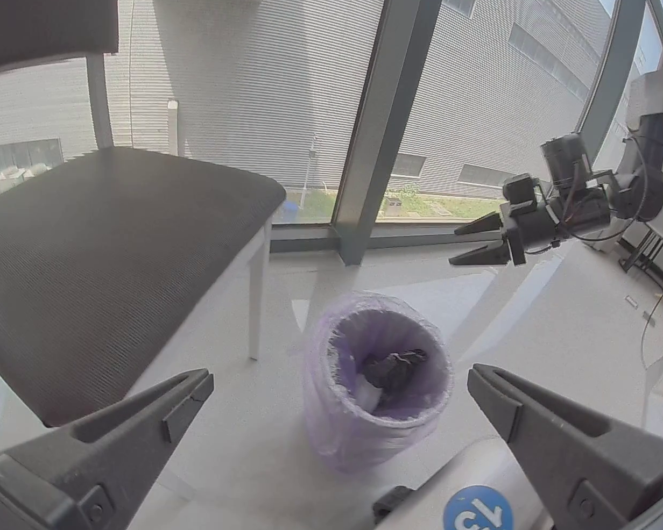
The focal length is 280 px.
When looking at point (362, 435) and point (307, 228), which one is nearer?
point (362, 435)

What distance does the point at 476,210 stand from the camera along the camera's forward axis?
1233 millimetres

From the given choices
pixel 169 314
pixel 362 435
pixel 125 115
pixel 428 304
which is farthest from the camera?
pixel 428 304

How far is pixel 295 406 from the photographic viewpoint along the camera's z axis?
1.839 ft

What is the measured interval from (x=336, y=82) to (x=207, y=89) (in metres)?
0.343

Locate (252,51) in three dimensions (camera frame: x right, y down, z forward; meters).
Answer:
(-0.196, -0.514, 0.545)

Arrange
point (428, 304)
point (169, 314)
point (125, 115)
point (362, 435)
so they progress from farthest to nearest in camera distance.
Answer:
point (428, 304) > point (125, 115) > point (362, 435) > point (169, 314)

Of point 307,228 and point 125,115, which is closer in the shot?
point 125,115

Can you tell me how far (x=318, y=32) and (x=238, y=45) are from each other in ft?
0.678

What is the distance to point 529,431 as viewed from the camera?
2.29 inches

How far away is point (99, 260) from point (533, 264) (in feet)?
5.359

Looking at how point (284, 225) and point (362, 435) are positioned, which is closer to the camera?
point (362, 435)

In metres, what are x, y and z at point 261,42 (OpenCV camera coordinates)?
(-0.175, -0.534, 0.536)

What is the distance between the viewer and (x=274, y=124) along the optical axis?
0.687 meters

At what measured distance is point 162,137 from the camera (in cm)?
60.0

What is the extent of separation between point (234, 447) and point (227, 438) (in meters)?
0.021

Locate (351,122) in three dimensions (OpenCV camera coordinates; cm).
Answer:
(5.8, -41.9, 75.3)

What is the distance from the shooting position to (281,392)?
0.578 metres

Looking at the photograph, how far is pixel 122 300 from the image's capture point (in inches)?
7.09

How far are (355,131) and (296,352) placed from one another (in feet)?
2.081

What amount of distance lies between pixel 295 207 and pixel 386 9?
64.7 centimetres

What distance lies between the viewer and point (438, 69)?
71.5cm

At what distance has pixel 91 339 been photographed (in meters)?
0.150
